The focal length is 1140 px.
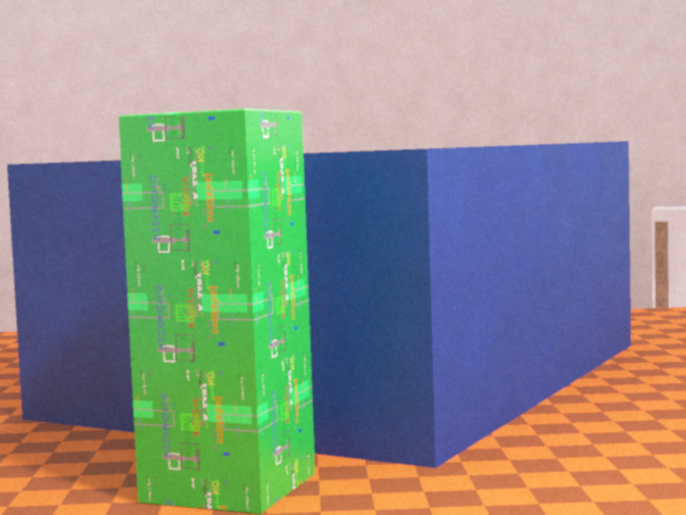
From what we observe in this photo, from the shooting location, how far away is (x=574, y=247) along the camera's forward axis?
82.1 cm

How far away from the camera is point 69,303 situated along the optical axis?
2.380 ft

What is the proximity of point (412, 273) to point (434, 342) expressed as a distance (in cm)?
3.9

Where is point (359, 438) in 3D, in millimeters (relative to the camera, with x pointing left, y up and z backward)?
(-9, -100, -633)

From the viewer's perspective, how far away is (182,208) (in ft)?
1.768

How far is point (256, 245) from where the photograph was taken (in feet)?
1.756

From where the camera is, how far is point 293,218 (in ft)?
1.895

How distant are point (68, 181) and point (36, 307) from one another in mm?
88

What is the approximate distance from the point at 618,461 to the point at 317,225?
8.08 inches

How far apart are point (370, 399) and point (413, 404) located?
26 millimetres

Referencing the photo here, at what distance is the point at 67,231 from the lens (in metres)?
0.720

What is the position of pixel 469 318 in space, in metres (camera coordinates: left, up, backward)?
(-0.071, -0.034, -0.650)

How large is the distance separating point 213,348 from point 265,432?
47 millimetres

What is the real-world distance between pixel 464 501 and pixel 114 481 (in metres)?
0.187

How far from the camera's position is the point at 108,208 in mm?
703

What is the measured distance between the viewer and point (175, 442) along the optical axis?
1.814ft

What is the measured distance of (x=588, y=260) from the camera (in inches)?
33.53

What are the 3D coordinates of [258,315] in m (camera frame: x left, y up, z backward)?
(0.040, -0.027, -0.537)
